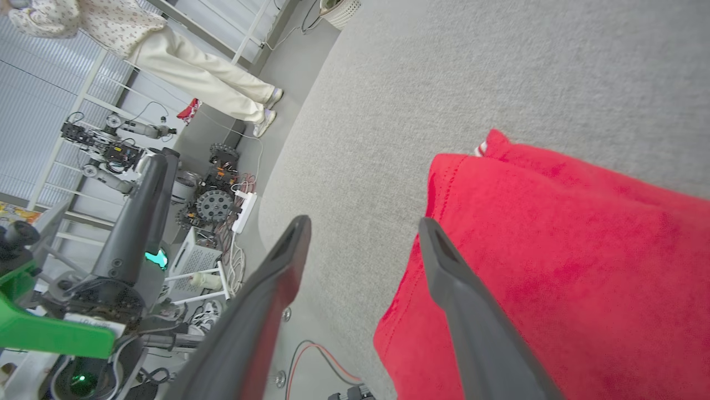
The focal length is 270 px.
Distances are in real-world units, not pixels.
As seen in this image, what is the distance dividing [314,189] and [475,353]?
0.281 metres

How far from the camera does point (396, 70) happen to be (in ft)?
0.935

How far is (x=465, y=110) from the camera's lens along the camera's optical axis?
202 mm

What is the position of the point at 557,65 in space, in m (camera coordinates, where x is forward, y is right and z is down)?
(0.163, 0.125, -0.082)

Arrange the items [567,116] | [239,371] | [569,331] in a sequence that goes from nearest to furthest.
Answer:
1. [239,371]
2. [569,331]
3. [567,116]

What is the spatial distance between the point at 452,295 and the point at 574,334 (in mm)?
88

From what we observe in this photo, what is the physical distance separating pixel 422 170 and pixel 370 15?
12.11 inches

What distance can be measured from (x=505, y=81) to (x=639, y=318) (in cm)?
15.3

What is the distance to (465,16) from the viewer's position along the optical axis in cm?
24.1

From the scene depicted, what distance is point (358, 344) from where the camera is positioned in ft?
0.691

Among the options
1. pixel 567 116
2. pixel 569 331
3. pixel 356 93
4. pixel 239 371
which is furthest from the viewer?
pixel 356 93

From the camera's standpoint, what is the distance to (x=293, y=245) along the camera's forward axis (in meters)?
0.086

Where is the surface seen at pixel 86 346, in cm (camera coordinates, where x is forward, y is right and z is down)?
(16.5, -17.1, 9.5)

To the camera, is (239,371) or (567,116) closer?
(239,371)

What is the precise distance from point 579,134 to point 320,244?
0.751 feet

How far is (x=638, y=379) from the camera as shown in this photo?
97 millimetres

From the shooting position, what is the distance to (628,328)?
4.14 inches

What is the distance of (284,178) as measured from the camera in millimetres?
400

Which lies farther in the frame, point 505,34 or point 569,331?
point 505,34

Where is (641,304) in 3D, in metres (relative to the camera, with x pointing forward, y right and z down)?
(0.104, 0.116, 0.043)

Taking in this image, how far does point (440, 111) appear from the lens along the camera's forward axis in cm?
22.0

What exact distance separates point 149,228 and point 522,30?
320mm

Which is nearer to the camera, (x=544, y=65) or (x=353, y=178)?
(x=544, y=65)
